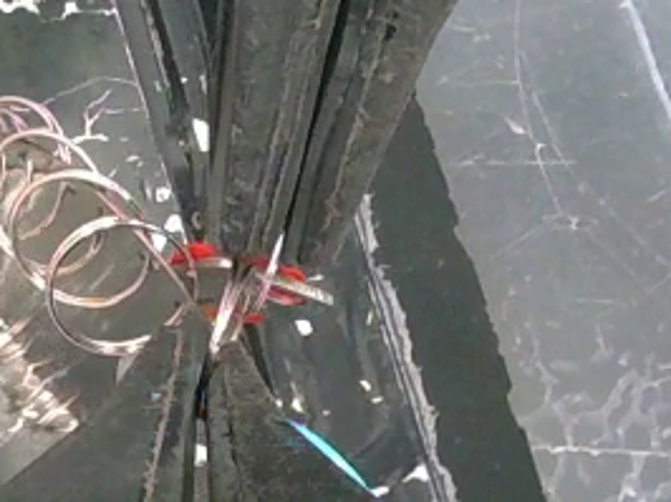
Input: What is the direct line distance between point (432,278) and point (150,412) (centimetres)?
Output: Approx. 36.8 cm.
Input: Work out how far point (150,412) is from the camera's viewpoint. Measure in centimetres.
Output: Approx. 10.7 cm.
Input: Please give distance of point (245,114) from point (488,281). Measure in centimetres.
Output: Approx. 37.4 cm.
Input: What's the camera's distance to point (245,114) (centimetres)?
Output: Approx. 12.2 cm.
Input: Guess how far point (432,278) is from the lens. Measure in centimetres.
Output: Approx. 47.0 cm.
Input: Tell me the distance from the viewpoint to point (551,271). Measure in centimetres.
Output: Approx. 50.6 cm.
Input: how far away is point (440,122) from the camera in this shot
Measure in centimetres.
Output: Approx. 49.3 cm.
